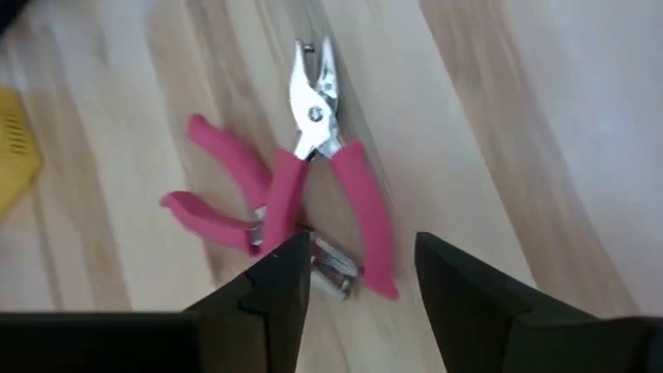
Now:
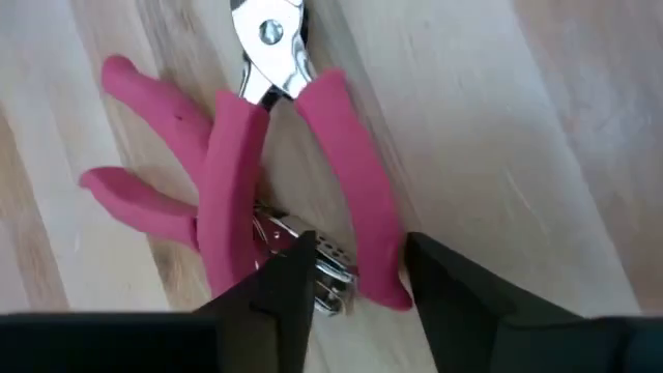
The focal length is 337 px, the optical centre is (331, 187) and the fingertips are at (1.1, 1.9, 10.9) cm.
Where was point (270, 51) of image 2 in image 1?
[315, 126]
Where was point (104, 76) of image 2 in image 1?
[190, 128]
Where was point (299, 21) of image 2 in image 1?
[335, 108]
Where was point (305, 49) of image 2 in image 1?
[337, 126]
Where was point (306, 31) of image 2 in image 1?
[338, 114]
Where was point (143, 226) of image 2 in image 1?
[209, 234]
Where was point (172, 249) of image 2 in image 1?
[223, 253]
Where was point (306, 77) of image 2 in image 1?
[337, 144]
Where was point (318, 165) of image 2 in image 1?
[337, 197]
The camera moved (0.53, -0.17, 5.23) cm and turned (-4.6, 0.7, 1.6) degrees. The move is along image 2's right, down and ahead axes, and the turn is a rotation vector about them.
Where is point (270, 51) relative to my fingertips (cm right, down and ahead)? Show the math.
In image 1: (315, 126)
Lens distortion: small
Corrected for the turn = (315, 126) rotated by (4.6, -0.7, -1.6) degrees = (308, 98)
Parallax in y = 98 − 51 = 47 px
Pixels from centre = 98 − 187 = -89 px
Depth = (focal length × move down − pixels from centre × move ahead) / parallax = (337 × (-0.17) − (-89) × 5.23) / 47 = (-57.29 − (-465.47)) / 47 = 408.18 / 47 = 8.7 cm
Right of the camera = (x − centre x) × depth / focal length = (270 − 331) × 8.7 / 337 = -1.6 cm
Down from the camera = (y − centre y) × depth / focal length = (51 − 187) × 8.7 / 337 = -3.5 cm
From the fingertips = (right, down, depth) − fingertips = (-1.6, -3.5, 8.7) − (1.1, 1.9, 10.9) = (-2.7, -5.4, -2.2) cm
Would the fingertips close on that exact spot? no
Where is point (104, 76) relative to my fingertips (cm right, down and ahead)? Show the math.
In image 1: (190, 128)
Lens distortion: small
Corrected for the turn = (190, 128) rotated by (4.6, -0.7, -1.6) degrees = (181, 103)
Parallax in x = 181 − 104 = 77 px
Pixels from centre = 181 − 331 = -150 px
Depth = (focal length × move right − pixels from centre × move ahead) / parallax = (337 × 0.53 − (-150) × 5.23) / 77 = (178.61 − (-784.5)) / 77 = 963.11 / 77 = 12.5 cm
Right of the camera ≈ -8.6 cm
Down from the camera ≈ -4.2 cm
From the fingertips = (right, down, depth) − fingertips = (-8.6, -4.2, 12.5) − (1.1, 1.9, 10.9) = (-9.7, -6.1, 1.6) cm
Would the fingertips close on that exact spot? no
